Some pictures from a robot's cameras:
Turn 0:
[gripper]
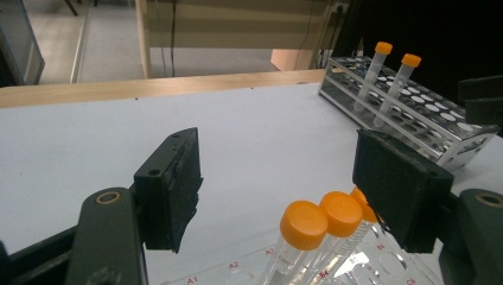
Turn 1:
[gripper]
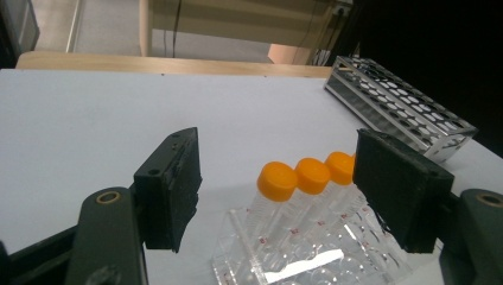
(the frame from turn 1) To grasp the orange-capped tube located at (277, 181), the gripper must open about 0.020 m.
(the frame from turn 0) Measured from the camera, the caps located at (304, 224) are 0.115 m away.
